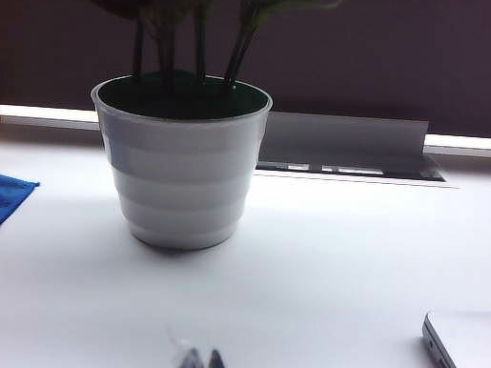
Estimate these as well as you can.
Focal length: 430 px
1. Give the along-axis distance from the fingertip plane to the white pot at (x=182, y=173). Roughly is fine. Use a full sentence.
In the gripper's forward direction, the gap from the tips to the white pot at (x=182, y=173) measures 25 cm.
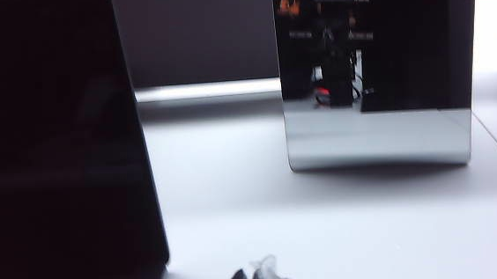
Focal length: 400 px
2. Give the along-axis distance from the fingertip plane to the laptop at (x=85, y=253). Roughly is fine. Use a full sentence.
In the gripper's forward direction, the gap from the tips to the laptop at (x=85, y=253) measures 15 cm.
